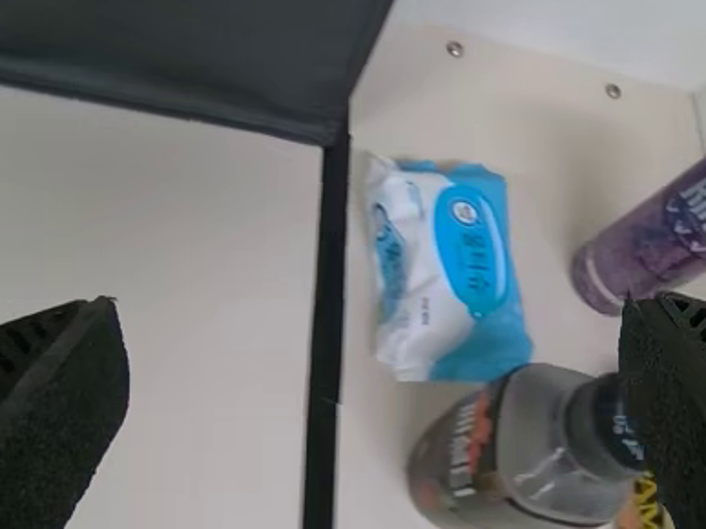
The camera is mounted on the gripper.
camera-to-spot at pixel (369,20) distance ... 14.7 in
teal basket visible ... No
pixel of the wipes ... (449,280)
